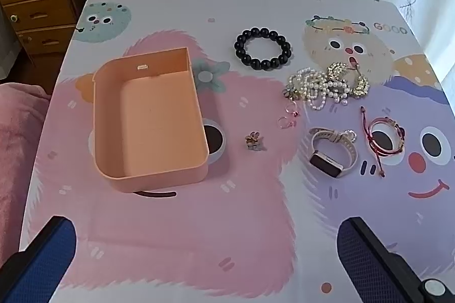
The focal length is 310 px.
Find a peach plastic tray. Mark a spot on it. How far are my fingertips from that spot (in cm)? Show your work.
Where the fingertips would meet: at (202, 213), depth ≈ 13.1 cm
Peach plastic tray: at (147, 116), depth ≈ 41.6 cm
Ahead = object depth − fingertip depth = 41.6 − 13.1 = 28.5 cm
Right of the fingertips ≈ -7.5 cm
Down from the fingertips ≈ -5.6 cm
Straight-line distance = √(ahead² + right² + down²) = √(28.5² + (-7.5)² + (-5.6)²) = 30.0 cm
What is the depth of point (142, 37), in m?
0.50
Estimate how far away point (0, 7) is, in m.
1.10
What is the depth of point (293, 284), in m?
0.30
